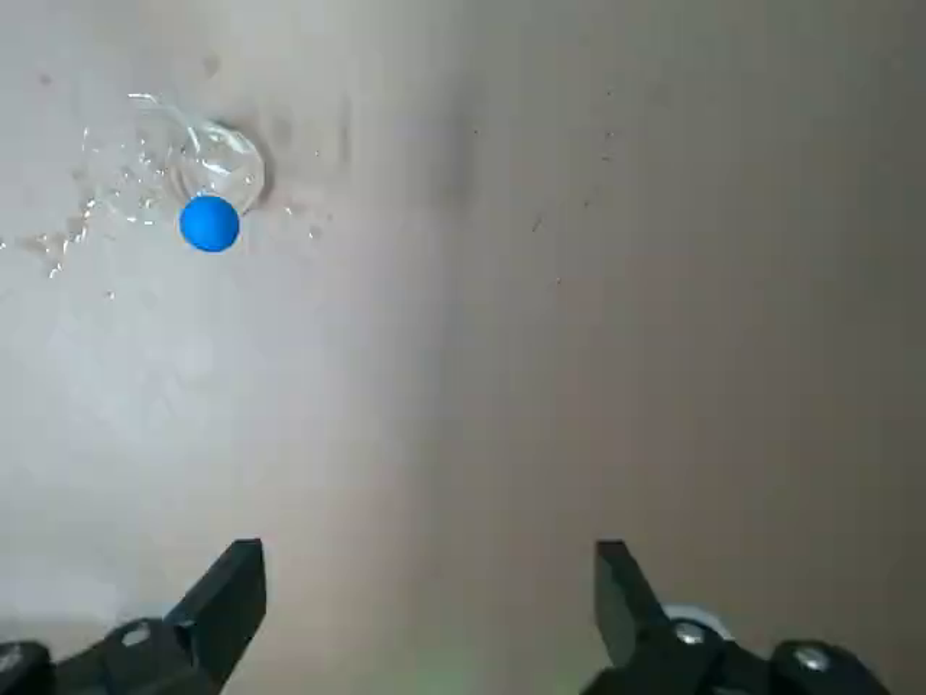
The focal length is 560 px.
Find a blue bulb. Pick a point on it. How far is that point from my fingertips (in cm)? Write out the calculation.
Where the fingertips would meet: pixel (434, 546), depth ≈ 15.6 cm
Blue bulb: pixel (210, 225), depth ≈ 33.2 cm
Forward = object depth - fingertip depth = 33.2 - 15.6 = 17.6 cm
Right of the fingertips ≈ -14.3 cm
Down from the fingertips ≈ -12.9 cm
Total distance = sqrt(forward^2 + right^2 + down^2) = sqrt(17.6^2 + (-14.3)^2 + (-12.9)^2) = 26.1 cm
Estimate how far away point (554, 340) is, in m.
0.541
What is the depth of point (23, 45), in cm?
51.2
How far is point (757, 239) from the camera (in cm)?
50.9
